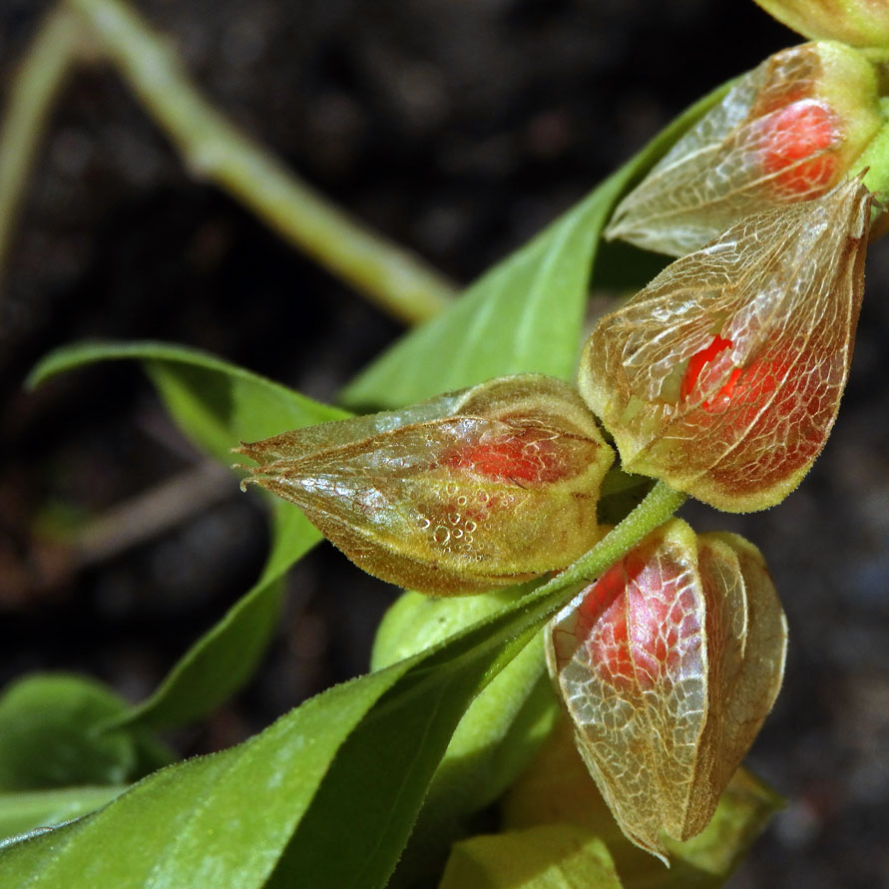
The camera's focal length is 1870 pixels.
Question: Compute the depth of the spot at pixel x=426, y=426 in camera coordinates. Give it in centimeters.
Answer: about 9.4 cm

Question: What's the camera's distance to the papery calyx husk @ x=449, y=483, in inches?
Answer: about 3.7 in

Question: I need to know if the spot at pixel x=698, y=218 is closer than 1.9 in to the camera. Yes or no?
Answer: no

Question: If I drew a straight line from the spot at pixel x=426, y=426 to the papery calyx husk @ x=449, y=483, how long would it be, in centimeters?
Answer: about 0.3 cm

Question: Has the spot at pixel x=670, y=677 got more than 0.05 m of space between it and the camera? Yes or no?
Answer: yes

